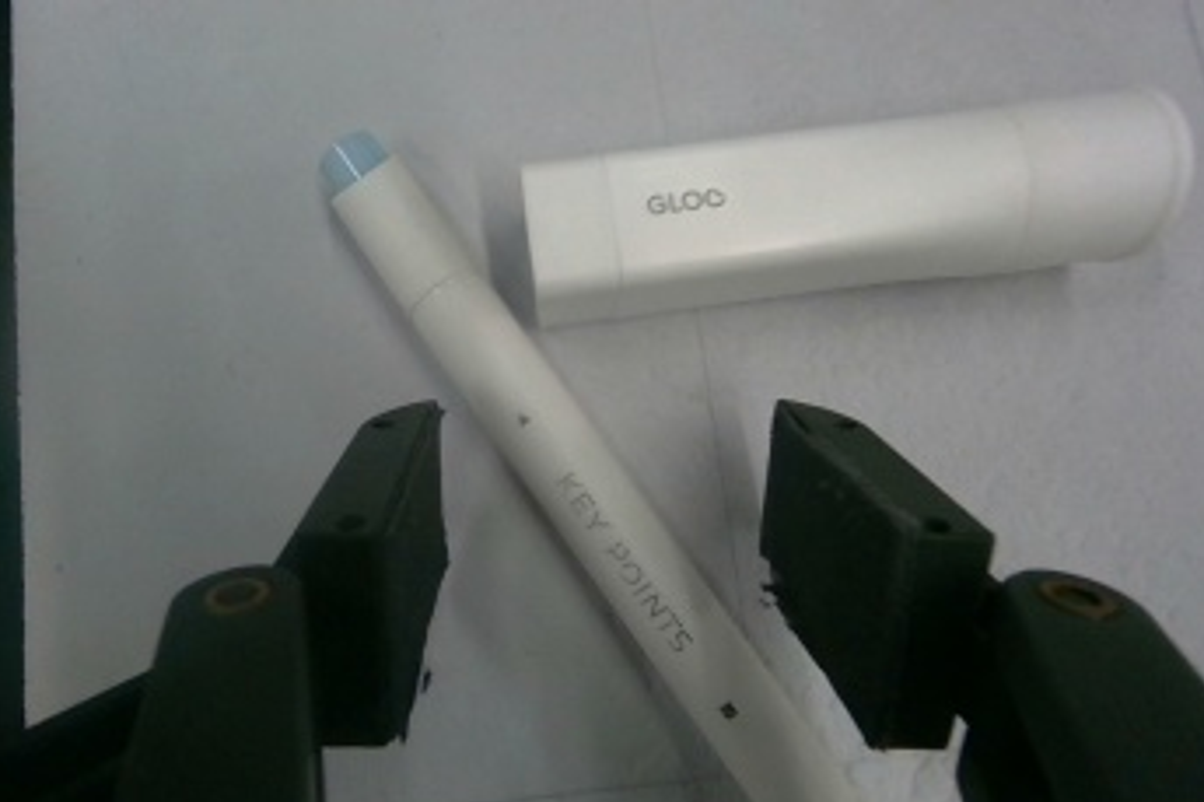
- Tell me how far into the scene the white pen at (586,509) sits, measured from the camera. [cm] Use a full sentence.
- The z-distance from the camera to the white pen at (586,509) is 10.4 cm.
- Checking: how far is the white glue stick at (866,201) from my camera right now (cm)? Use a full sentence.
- Measured from the camera, the white glue stick at (866,201) is 10.2 cm away.
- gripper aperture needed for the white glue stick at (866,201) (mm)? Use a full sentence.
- The estimated width of the white glue stick at (866,201) is 22 mm.
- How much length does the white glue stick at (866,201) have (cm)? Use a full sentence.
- The estimate for the length of the white glue stick at (866,201) is 8.9 cm.
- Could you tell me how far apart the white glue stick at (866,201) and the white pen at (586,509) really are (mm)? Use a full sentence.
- A straight line from the white glue stick at (866,201) to the white pen at (586,509) would be 56 mm long.
